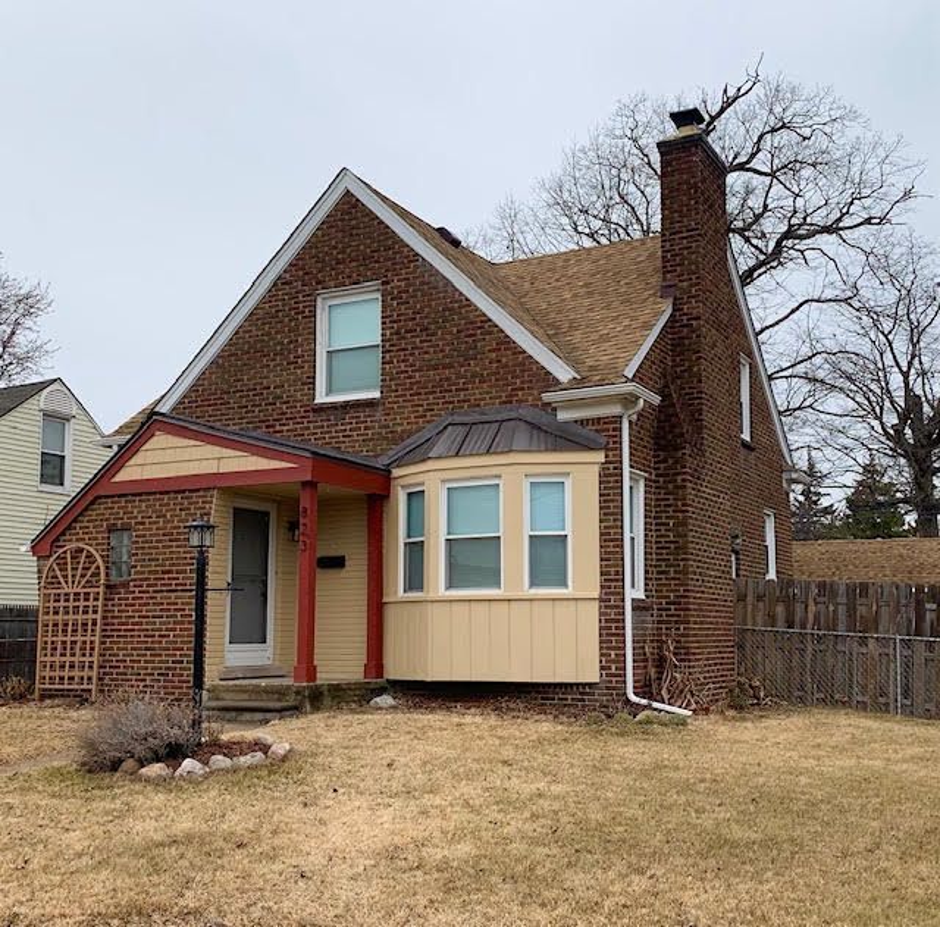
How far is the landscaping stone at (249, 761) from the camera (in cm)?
909.4
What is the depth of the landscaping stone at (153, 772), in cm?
865.6
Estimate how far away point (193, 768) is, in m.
8.70
